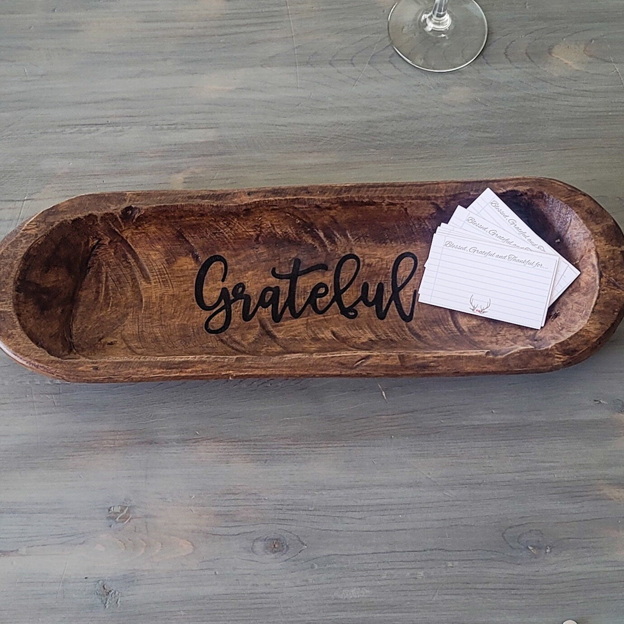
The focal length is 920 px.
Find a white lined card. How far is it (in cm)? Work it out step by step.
Location: (488, 279)
Opposite edges: (425, 266), (550, 292)
Size in the image = sqrt((550 - 425)**2 + (292 - 266)**2) = 128 px
Actual size ~ 8.8 cm
Depth = focal length * actual size / size in the image = 920 * 8.8 / 128 = 63.3 cm
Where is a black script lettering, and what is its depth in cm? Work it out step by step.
Location: (314, 292)
Opposite edges: (196, 298), (415, 290)
Size in the image = sqrt((415 - 196)**2 + (298 - 290)**2) = 219 px
Actual size ~ 15.2 cm
Depth = focal length * actual size / size in the image = 920 * 15.2 / 219 = 63.9 cm
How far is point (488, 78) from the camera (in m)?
0.699
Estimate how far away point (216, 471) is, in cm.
60.7
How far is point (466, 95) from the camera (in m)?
0.695
